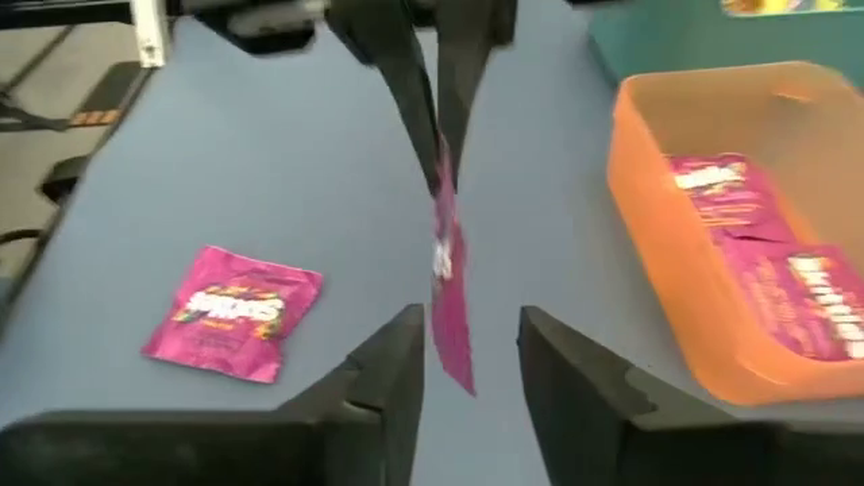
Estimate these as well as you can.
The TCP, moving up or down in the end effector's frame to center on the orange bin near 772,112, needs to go 4 cm up.
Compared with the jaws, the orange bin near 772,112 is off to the right.
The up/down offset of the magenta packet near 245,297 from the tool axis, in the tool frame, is 6 cm down.
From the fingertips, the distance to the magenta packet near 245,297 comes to 18 cm.
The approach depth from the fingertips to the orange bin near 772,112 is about 19 cm.
